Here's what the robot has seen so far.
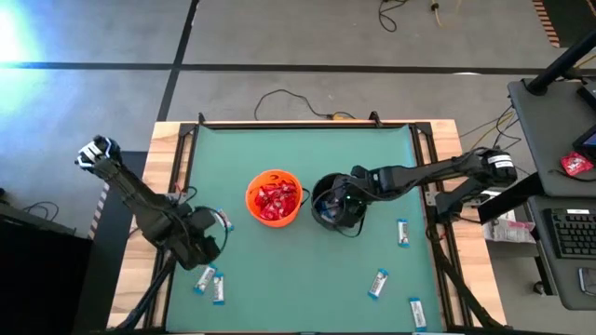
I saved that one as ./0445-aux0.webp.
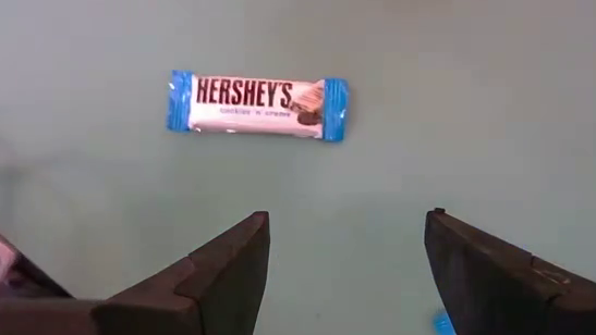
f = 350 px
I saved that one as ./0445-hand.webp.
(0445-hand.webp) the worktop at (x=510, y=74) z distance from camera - 192 mm
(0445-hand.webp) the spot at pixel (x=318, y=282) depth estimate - 198 mm
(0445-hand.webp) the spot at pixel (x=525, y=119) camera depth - 192 mm
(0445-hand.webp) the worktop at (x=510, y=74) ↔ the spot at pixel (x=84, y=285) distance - 269 mm
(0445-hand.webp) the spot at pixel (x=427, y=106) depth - 195 mm
